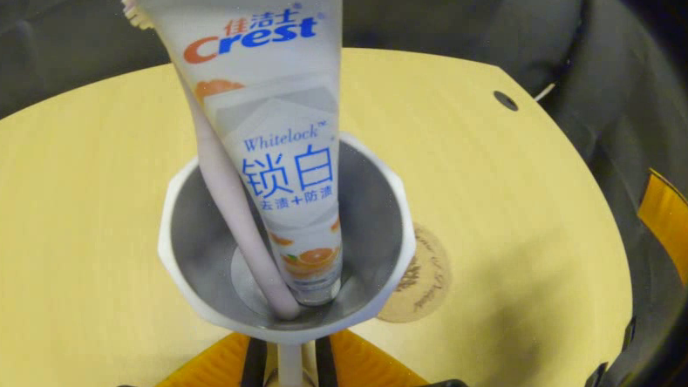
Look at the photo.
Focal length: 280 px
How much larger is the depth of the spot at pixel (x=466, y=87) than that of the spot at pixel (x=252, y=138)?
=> 37.1cm
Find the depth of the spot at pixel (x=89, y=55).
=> 28.5cm
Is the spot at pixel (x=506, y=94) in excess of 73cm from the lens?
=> no
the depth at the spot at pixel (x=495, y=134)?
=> 36.9cm
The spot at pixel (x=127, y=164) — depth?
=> 21.7cm
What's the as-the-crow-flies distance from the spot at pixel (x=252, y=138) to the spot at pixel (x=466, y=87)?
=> 48.8cm
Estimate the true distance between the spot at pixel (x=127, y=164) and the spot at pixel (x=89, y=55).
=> 35.7cm
